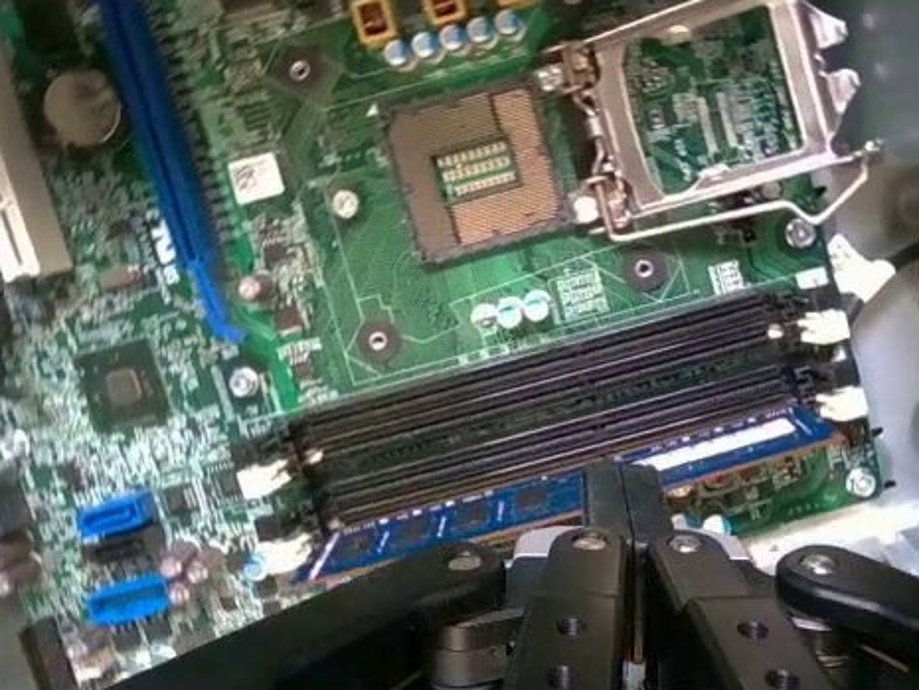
What would you say the width of the open processor socket is? -> Around 3.9cm, I'd say.
Quick one: depth of the open processor socket? -> Looks like 21.0cm.
So how far away from us is the ram in this picture? -> The ram sits about 18.9cm away.
